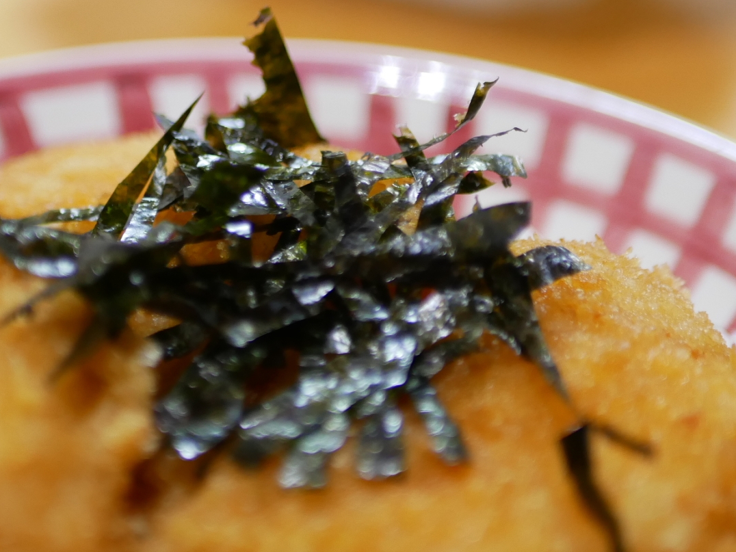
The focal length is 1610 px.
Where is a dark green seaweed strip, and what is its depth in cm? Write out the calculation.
Position in the image: (135, 182)
Opposite edges: (100, 234), (195, 98)
Size in the image = sqrt((195 - 100)**2 + (234 - 98)**2) = 166 px
Real size ~ 1.9 cm
Distance = focal length * real size / size in the image = 1610 * 1.9 / 166 = 18.4 cm
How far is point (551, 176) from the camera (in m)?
0.23
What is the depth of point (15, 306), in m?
0.17
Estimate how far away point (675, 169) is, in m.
0.22
